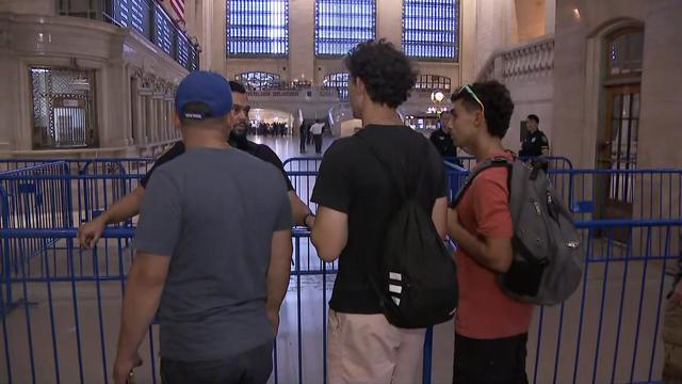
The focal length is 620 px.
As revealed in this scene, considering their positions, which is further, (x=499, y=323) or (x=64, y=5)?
(x=64, y=5)

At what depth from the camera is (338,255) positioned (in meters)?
2.41

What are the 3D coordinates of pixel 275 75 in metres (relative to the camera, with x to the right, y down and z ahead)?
(-7.54, -13.43, 71.00)

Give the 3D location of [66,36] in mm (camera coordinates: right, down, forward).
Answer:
(-7316, -4134, 16453)

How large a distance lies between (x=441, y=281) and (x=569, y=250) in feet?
2.34

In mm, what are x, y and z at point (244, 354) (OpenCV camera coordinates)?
(-339, 570, 2166)

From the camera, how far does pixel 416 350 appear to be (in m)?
2.62

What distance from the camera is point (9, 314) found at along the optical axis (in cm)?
623

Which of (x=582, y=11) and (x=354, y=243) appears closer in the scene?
(x=354, y=243)

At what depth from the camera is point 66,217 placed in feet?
30.8

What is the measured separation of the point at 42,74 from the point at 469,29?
204 feet

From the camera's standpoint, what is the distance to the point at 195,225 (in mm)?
2055

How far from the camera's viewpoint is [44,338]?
553 cm

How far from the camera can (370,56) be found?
245 centimetres

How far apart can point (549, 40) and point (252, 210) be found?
15.1 m

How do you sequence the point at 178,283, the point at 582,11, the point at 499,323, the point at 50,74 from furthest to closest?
the point at 50,74 > the point at 582,11 > the point at 499,323 > the point at 178,283

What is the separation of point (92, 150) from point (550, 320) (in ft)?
46.3

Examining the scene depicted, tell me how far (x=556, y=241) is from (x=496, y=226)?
310mm

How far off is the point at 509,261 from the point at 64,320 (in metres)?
4.90

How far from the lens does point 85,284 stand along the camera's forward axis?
7340mm

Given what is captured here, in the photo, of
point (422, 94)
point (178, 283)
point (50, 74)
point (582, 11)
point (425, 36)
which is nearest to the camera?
point (178, 283)

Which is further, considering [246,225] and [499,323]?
[499,323]

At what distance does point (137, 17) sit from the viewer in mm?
22562
